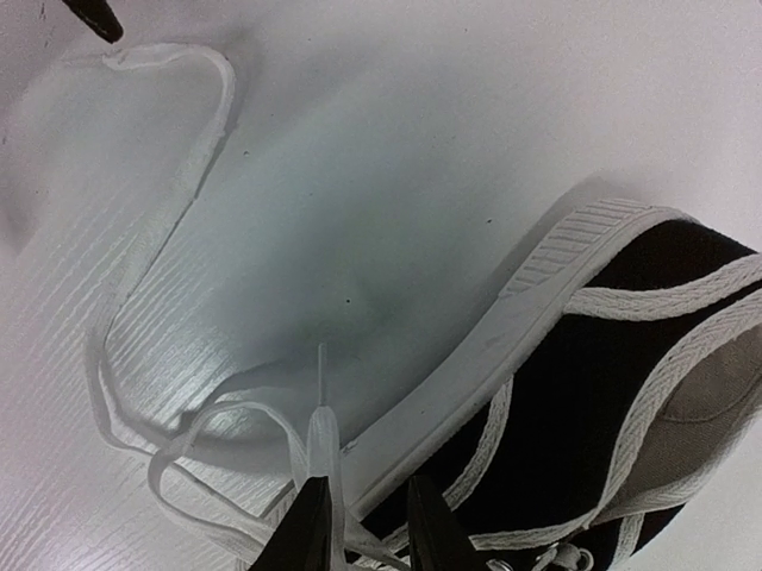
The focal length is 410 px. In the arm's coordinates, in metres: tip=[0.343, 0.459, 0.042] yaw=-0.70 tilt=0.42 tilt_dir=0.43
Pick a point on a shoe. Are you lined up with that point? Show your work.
Shoe: pixel (614, 356)
Going straight down, the gripper lands at: (345, 425)
Gap right in the picture ≈ 0.058 m
Gap up in the picture ≈ 0.035 m
Picture right, in the arm's axes = (cos(yaw), sin(yaw)) = (cos(-0.70), sin(-0.70)) = (0.765, -0.644)
Picture up, in the arm's axes = (-sin(yaw), cos(yaw)) = (0.644, 0.765)
Move = gap right * picture right + gap up * picture up = 0.058 * (0.765, -0.644) + 0.035 * (0.644, 0.765) = (0.067, -0.011) m
New position = tip + move = (0.343, 0.459) + (0.067, -0.011) = (0.410, 0.448) m
Distance to move = sqrt(0.067^2 + (-0.011)^2) = 0.068 m
Lined up (within 0.02 m)? 0.068 >= 0.02, so no
